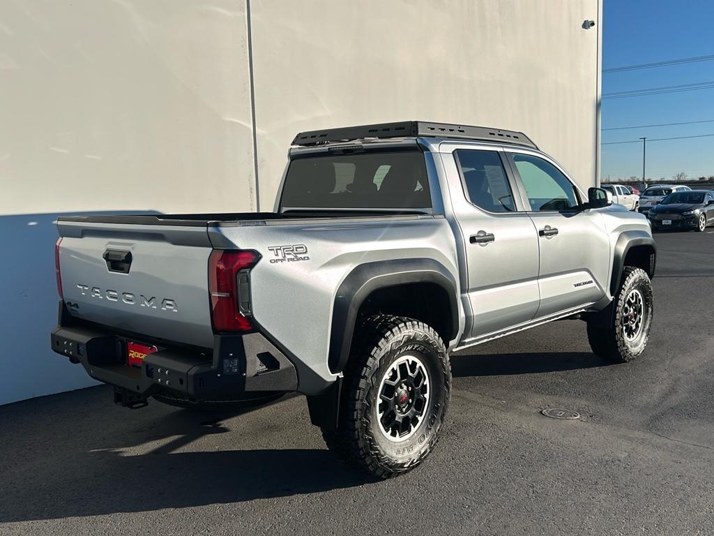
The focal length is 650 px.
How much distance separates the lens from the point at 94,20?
5.71 meters

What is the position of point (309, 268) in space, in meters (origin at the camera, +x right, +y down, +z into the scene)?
(-0.24, 0.00, 3.20)

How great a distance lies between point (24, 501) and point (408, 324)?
2.39m

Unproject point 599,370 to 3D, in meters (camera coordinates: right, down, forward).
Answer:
(2.16, 0.92, 5.77)

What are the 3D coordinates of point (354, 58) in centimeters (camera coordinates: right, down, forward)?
(-3, -265, 817)

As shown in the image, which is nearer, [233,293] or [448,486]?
[233,293]

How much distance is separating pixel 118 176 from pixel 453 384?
355 cm

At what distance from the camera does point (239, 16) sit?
6770 mm

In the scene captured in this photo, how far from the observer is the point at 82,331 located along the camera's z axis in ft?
12.4

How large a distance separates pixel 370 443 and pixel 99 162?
12.5 ft

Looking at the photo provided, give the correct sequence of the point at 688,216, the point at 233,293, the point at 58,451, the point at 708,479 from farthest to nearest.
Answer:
the point at 688,216, the point at 58,451, the point at 708,479, the point at 233,293

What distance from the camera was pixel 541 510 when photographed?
10.9 ft

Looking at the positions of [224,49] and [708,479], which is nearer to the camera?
[708,479]

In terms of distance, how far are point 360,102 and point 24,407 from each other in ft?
17.1

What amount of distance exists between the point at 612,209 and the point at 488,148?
5.99 ft

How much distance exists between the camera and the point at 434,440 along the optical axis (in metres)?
3.97

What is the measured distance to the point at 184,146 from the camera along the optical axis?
21.0ft

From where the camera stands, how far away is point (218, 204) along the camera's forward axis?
265 inches

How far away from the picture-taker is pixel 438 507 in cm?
339

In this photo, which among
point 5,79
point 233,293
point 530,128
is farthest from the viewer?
point 530,128

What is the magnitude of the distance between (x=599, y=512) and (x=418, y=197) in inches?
84.9

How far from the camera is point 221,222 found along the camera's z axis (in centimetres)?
291
